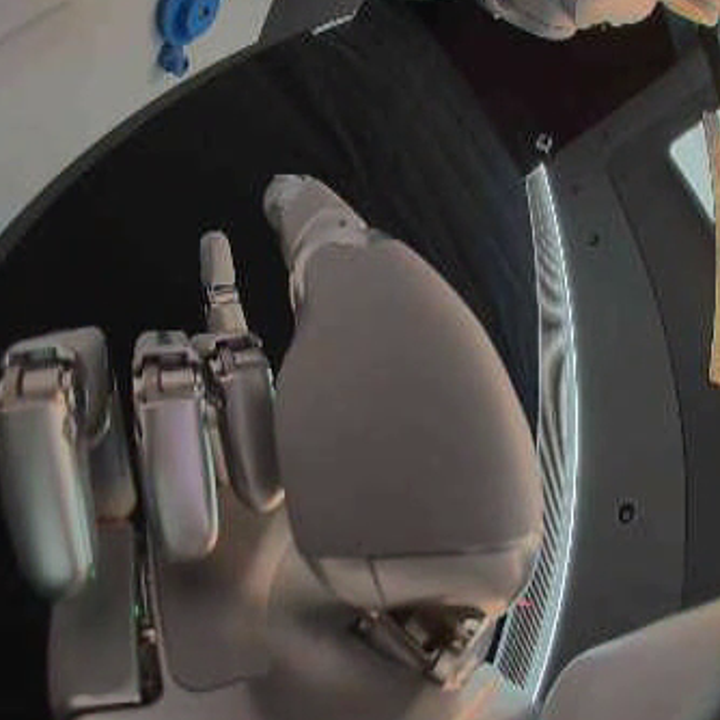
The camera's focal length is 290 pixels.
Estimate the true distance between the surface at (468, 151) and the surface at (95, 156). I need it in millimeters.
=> 1798mm.
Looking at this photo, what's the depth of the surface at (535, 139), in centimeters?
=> 205.9cm.
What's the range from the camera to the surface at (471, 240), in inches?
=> 48.9in.
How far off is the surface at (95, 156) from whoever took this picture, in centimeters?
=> 14.0cm.
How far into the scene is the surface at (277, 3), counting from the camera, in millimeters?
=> 220mm.
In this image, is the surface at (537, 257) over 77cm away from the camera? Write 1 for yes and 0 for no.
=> 1
